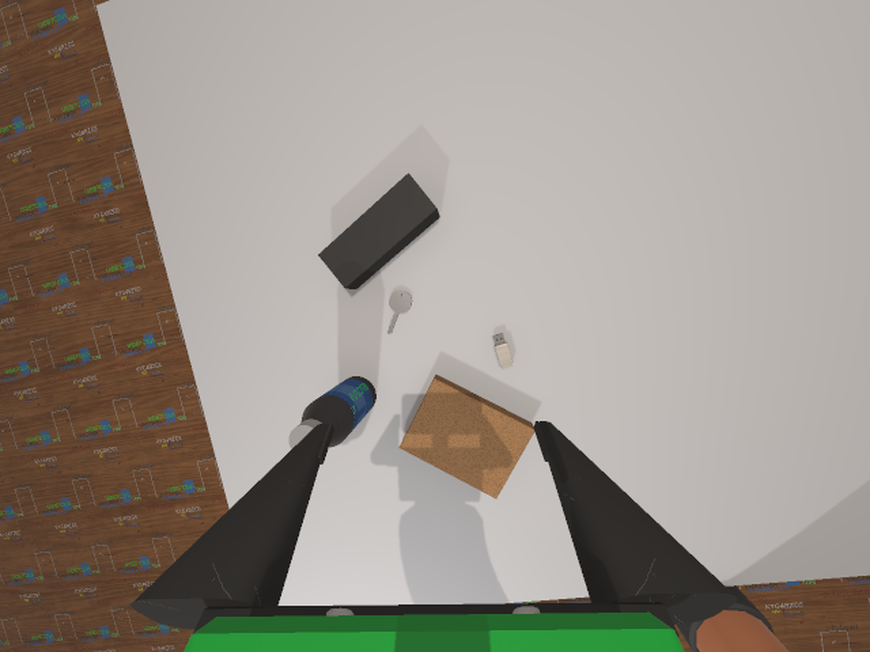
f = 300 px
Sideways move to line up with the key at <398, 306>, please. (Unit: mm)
left by 42 millimetres
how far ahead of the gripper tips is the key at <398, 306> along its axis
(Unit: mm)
248 millimetres
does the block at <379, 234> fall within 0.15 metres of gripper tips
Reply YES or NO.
NO
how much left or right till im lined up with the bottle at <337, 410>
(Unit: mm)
left by 93 millimetres
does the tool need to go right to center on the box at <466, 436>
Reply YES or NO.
YES
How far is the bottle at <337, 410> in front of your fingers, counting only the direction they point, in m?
0.126 metres
